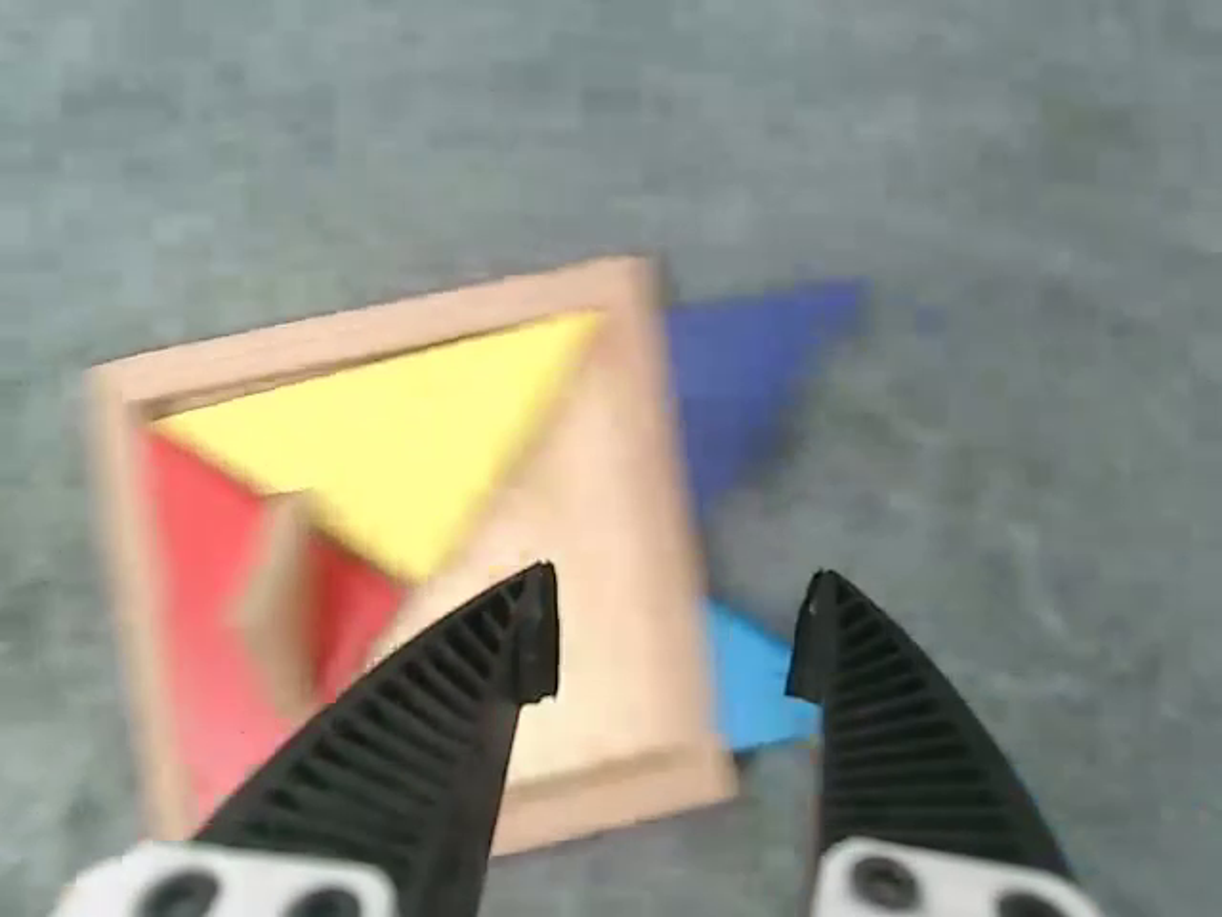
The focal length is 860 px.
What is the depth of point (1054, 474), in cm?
20.1
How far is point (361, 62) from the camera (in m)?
0.208
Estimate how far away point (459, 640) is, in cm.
11.2
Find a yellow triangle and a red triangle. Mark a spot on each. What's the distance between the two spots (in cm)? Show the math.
Yellow triangle: pixel (396, 444), depth ≈ 19.7 cm
Red triangle: pixel (226, 725), depth ≈ 19.6 cm
Offset across the image ≈ 7.4 cm
Depth offset = 19.7 − 19.6 = 0.1 cm
Total distance = √(offset across the image² + depth offset²) = √(7.4² + 0.1²) = 7.4 cm
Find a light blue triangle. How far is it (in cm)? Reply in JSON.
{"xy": [757, 717], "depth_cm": 19.6}
